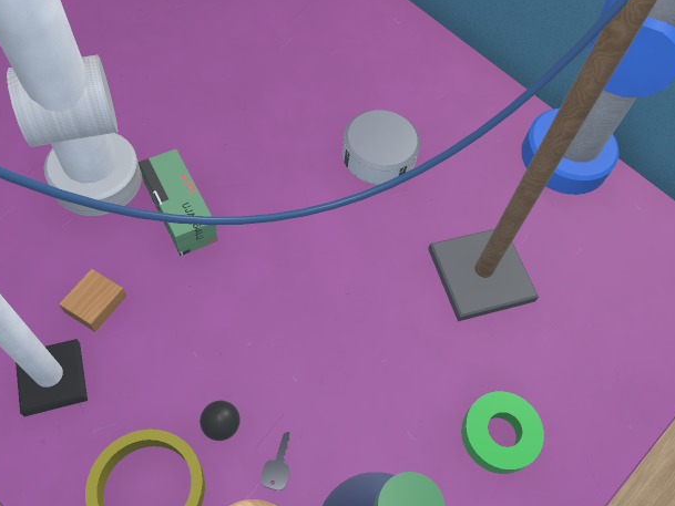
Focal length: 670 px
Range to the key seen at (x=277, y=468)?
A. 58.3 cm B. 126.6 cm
A.

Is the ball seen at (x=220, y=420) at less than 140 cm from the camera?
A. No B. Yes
B.

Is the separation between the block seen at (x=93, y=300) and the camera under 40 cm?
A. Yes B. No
B.

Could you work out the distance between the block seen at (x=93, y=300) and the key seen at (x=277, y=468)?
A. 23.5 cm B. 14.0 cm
A.

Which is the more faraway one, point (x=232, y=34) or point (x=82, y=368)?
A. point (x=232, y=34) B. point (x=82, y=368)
A.

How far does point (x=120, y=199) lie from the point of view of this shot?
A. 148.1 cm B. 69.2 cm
B.

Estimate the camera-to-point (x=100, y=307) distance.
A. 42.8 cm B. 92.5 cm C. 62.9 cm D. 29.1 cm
C.

